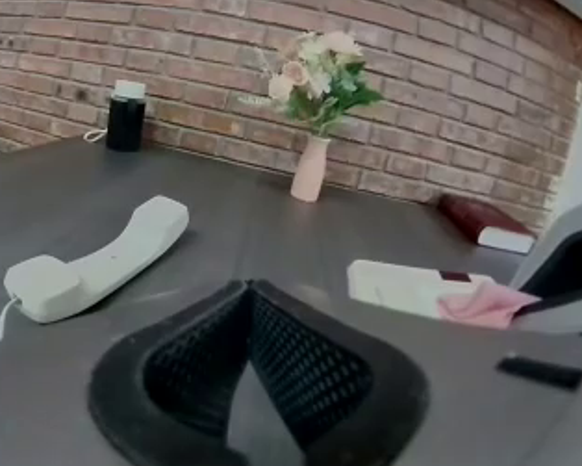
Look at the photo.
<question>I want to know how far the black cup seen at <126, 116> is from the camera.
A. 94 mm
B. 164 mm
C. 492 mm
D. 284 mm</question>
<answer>C</answer>
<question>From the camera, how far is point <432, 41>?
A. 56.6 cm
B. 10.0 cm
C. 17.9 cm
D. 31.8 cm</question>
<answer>A</answer>
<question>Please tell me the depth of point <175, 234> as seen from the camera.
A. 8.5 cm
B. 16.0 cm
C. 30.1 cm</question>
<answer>C</answer>
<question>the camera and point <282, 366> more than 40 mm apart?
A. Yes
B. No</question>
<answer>A</answer>
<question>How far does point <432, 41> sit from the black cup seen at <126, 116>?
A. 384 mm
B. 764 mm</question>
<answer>B</answer>
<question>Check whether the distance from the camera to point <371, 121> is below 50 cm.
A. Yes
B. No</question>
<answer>B</answer>
